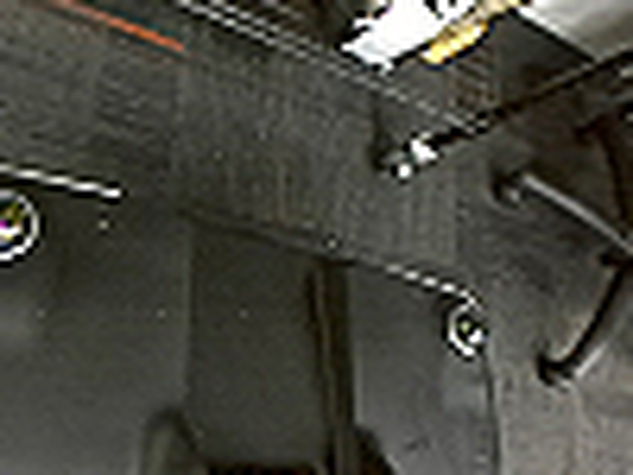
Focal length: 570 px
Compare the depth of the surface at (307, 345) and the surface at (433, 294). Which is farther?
the surface at (433, 294)
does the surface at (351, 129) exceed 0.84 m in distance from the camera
yep
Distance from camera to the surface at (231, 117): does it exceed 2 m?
nope
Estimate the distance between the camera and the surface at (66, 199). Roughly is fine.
around 0.46 m
